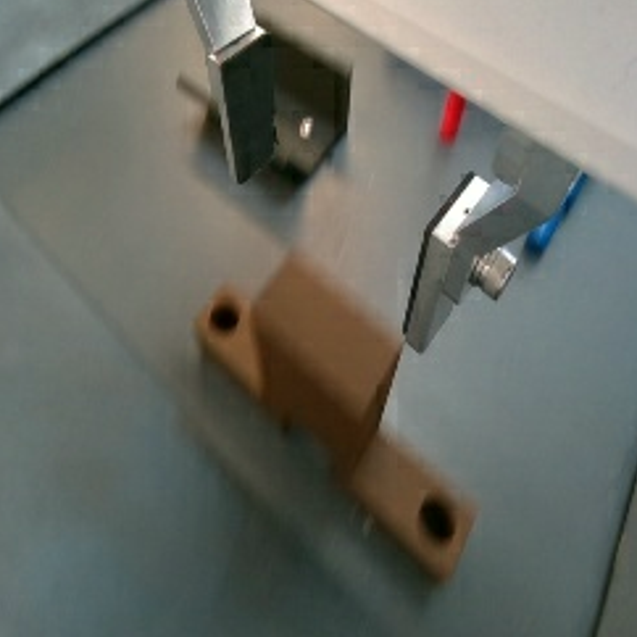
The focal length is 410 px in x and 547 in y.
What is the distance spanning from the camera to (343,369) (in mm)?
164

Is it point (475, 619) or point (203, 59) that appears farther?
point (203, 59)

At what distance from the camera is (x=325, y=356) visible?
0.166m

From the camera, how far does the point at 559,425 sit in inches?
10.38

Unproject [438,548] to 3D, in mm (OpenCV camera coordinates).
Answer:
(59, 86, 204)

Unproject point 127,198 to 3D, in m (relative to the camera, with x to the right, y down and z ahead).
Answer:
(-0.157, -0.074, 0.332)

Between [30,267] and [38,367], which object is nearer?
[38,367]

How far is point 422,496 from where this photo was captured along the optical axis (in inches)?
8.42

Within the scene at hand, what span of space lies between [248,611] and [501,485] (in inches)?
6.18

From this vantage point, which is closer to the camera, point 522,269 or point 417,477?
point 417,477

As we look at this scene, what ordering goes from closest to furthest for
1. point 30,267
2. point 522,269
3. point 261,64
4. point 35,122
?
point 261,64
point 30,267
point 522,269
point 35,122

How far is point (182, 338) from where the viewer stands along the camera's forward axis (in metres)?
0.282

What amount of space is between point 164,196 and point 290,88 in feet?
0.446

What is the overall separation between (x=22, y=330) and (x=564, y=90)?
268 millimetres

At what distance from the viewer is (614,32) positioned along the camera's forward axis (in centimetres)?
5.7

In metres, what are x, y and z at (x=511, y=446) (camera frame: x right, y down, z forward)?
(0.120, 0.060, 0.257)

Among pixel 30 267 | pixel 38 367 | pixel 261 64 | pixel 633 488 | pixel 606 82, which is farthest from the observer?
pixel 30 267

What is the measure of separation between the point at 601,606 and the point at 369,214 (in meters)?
0.236

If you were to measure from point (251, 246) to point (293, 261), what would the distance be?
139mm

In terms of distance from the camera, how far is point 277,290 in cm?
17.8

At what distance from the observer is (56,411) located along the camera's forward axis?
0.201 metres

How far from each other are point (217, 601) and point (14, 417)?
0.374 feet

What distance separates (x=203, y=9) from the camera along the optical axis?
0.419 ft
